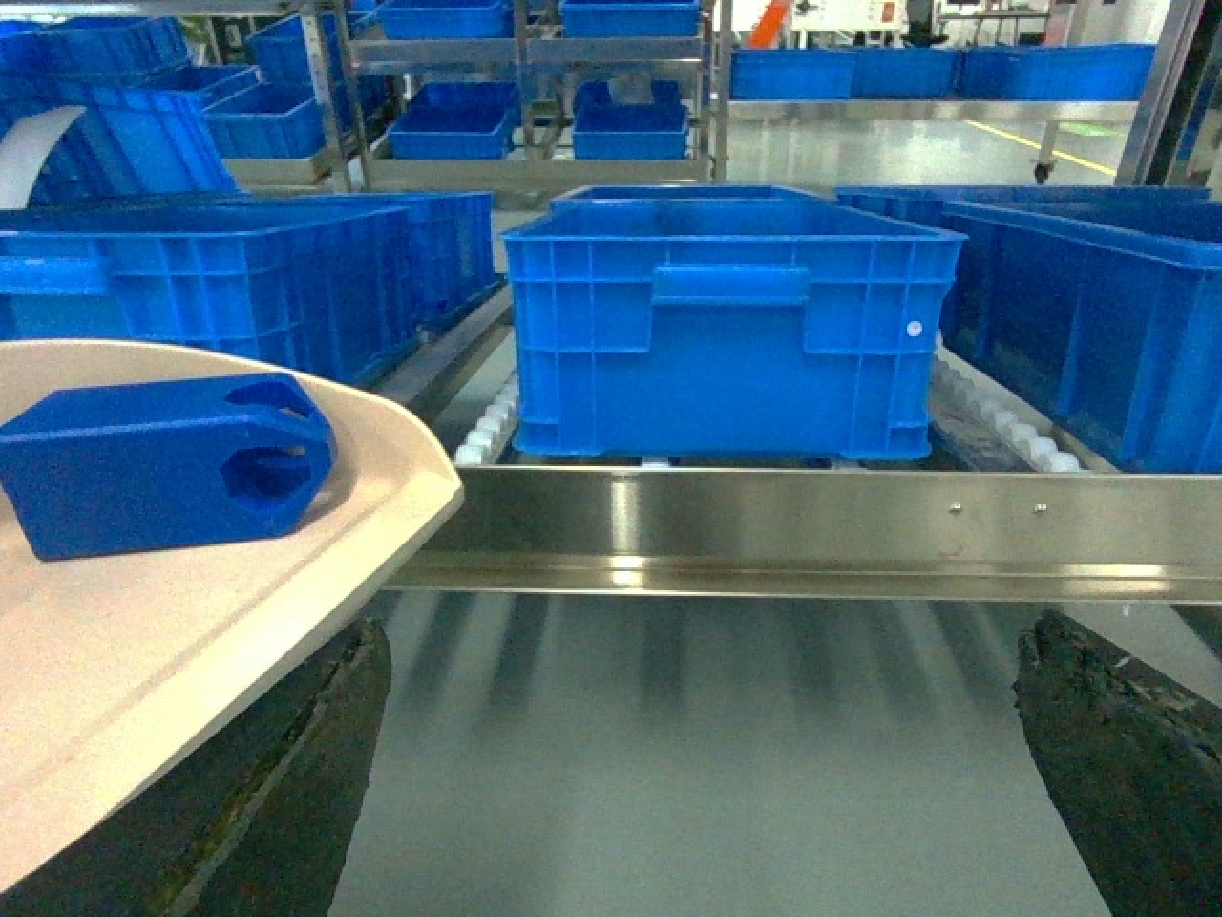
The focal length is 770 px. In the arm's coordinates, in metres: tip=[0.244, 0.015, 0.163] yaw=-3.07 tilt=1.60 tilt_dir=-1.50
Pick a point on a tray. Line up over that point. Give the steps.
Tray: pixel (174, 612)
Where the gripper would land: below the image
Error right in the image ≈ -0.153 m
Error up in the image ≈ 0.109 m
Image right, in the arm's axes = (cos(yaw), sin(yaw)) = (cos(-3.07), sin(-3.07)) = (-0.997, -0.072)
Image up, in the arm's axes = (-sin(yaw), cos(yaw)) = (0.072, -0.997)
Move = error right · image right + error up · image up = -0.153 · (-0.997, -0.072) + 0.109 · (0.072, -0.997) = (0.160, -0.098) m
New position = tip + move = (0.244, 0.015) + (0.160, -0.098) = (0.404, -0.083) m
Length of the move = √(0.160² + (-0.098)²) = 0.188 m
Lined up to begin with (within 0.02 m)? 0.188 ≥ 0.02, so no
